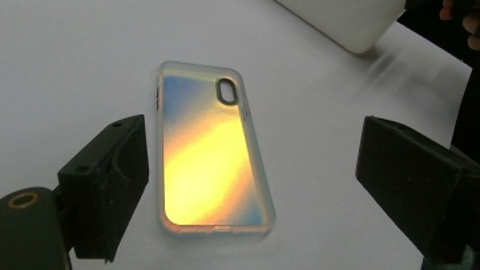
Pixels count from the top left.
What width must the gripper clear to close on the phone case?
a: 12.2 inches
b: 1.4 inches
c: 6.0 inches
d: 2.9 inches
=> d
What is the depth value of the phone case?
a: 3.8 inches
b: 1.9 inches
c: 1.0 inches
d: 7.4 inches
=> d
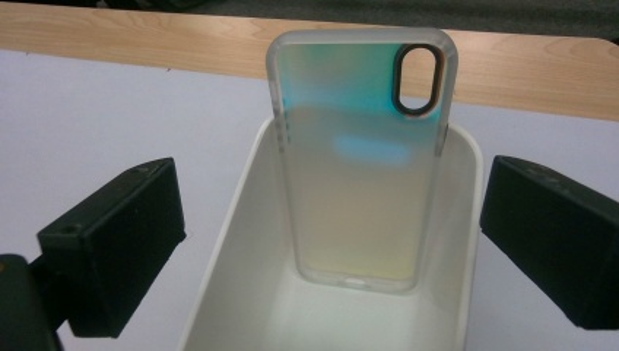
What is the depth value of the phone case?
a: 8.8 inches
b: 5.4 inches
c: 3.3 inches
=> b
